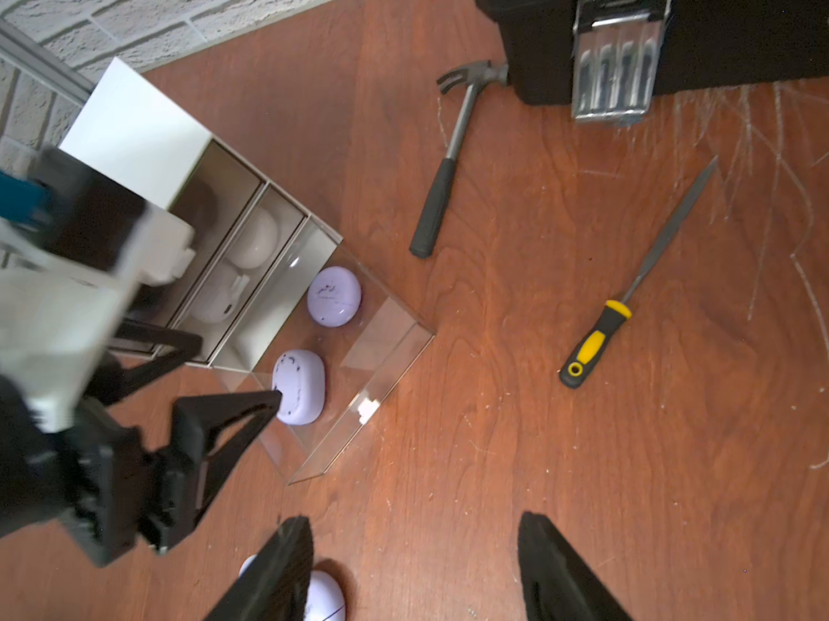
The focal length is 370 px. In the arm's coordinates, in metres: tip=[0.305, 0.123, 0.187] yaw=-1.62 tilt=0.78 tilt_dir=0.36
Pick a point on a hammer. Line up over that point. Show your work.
Hammer: pixel (478, 72)
Where the gripper would land: (516, 468)
Error right in the picture: about -0.013 m
Error up in the picture: about 0.298 m
Picture right, in the arm's axes = (cos(yaw), sin(yaw)) = (cos(-1.62), sin(-1.62)) = (-0.049, -0.999)
Picture up, in the arm's axes = (-sin(yaw), cos(yaw)) = (0.999, -0.049)
Move = error right * picture right + error up * picture up = -0.013 * (-0.049, -0.999) + 0.298 * (0.999, -0.049) = (0.298, -0.002) m
Goal = tip + move = (0.305, 0.123) + (0.298, -0.002) = (0.603, 0.121) m
Length of the move = sqrt(0.298^2 + (-0.002)^2) = 0.298 m
Lined up before the move (within 0.02 m)? 0.298 >= 0.02, so no
